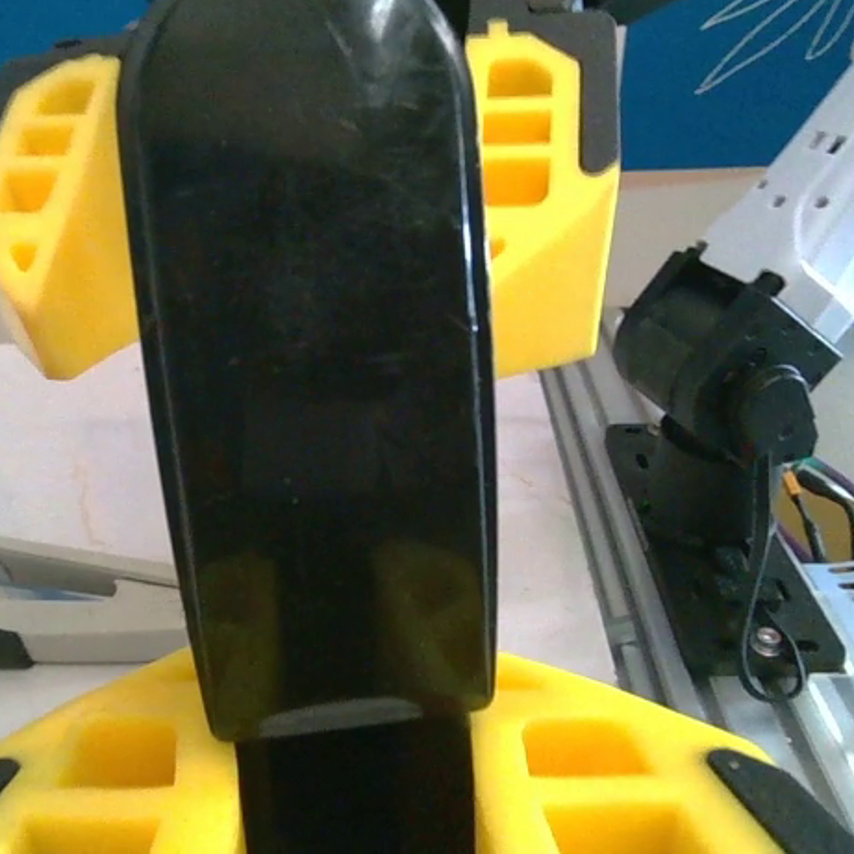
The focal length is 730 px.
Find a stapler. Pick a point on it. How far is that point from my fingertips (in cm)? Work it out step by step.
Where the fingertips would meet: at (363, 679), depth ≈ 9.4 cm
Stapler: at (100, 623), depth ≈ 34.9 cm
Forward = object depth − fingertip depth = 34.9 − 9.4 = 25.5 cm
Right of the fingertips ≈ -12.2 cm
Down from the fingertips ≈ 6.8 cm
Straight-line distance = √(forward² + right² + down²) = √(25.5² + (-12.2)² + 6.8²) = 29.1 cm
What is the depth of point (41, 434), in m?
0.542
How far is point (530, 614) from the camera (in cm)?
36.6
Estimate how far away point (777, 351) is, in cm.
31.6
